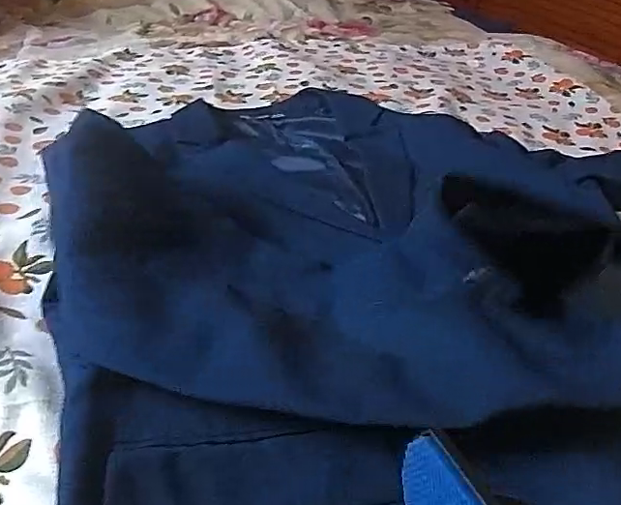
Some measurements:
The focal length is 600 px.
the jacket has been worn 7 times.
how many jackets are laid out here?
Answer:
just one
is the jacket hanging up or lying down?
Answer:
it's lying down, spread out on the patterned fabric.
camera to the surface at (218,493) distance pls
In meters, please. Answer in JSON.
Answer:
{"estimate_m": 0.237}
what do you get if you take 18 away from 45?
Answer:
you get 27.
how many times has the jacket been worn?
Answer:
it has been worn 7 times.
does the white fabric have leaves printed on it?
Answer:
yes, there are leaves in its print.
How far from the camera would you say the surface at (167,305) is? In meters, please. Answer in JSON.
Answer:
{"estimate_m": 0.318}
